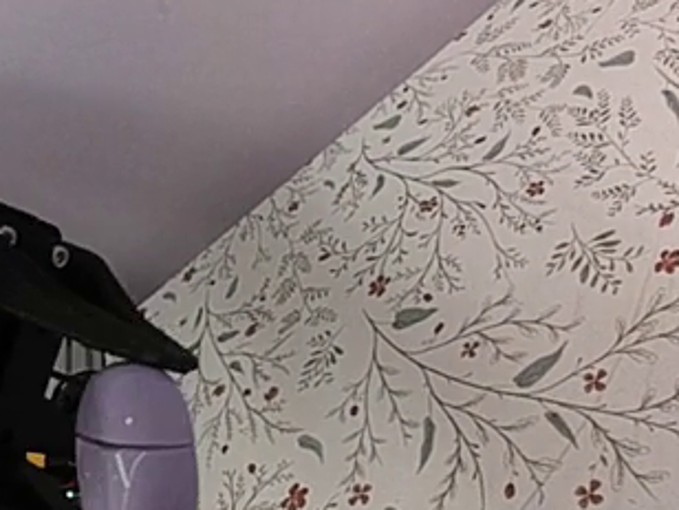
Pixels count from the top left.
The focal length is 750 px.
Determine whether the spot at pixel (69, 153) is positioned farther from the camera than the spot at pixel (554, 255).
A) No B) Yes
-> B) Yes
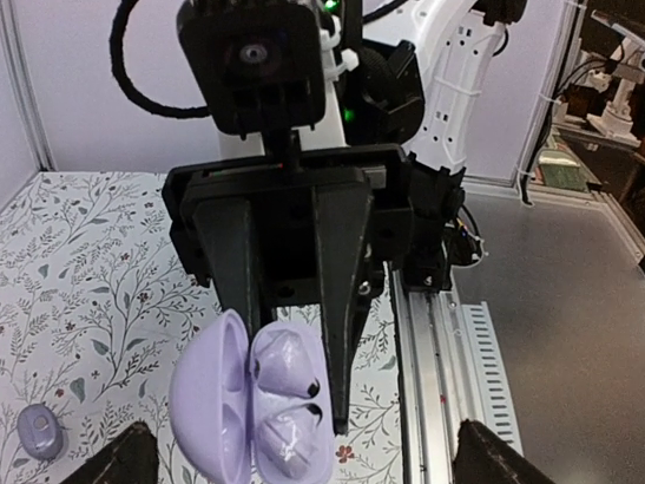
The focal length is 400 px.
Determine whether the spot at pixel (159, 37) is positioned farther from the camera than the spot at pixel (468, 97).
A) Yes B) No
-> A) Yes
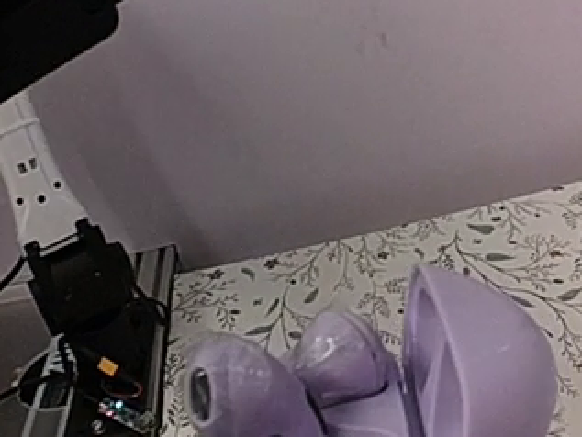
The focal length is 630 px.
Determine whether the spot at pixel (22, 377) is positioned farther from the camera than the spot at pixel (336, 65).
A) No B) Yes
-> A) No
